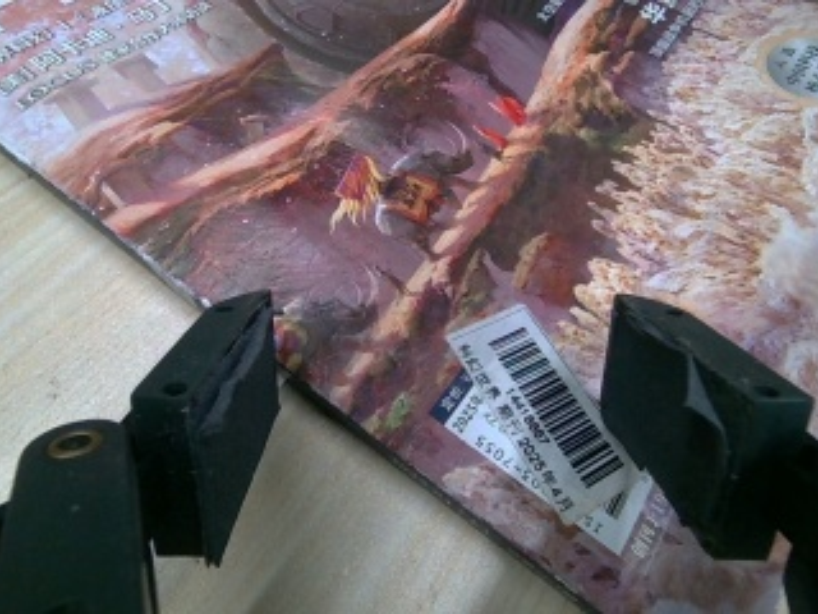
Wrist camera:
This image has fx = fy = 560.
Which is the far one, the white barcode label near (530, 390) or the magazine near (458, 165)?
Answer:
The magazine
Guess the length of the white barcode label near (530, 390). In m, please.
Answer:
0.041m
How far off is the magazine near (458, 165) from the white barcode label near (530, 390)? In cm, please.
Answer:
6.1cm
